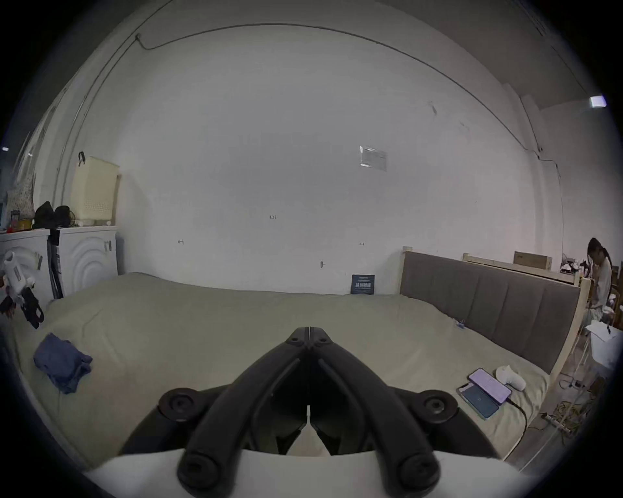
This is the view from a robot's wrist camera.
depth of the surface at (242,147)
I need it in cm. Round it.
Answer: approximately 105 cm
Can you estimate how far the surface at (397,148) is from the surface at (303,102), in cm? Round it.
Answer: approximately 80 cm
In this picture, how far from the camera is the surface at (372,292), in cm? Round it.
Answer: approximately 125 cm
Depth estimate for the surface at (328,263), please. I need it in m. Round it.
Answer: approximately 1.19 m
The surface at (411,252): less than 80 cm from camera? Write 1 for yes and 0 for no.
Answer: 0
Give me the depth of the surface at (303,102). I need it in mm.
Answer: approximately 1065 mm
